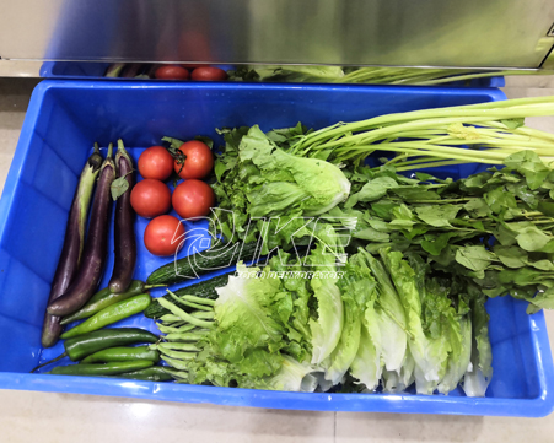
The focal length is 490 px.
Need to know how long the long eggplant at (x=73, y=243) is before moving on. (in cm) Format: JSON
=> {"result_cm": 31.7}
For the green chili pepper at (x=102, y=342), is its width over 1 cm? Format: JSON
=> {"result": true}
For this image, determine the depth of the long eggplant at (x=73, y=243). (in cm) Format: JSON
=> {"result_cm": 74.7}
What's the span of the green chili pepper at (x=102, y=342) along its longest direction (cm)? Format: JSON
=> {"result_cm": 18.6}
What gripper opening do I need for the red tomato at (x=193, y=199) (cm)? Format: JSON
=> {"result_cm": 6.3}
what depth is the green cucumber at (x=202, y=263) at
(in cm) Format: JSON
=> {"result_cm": 73.7}
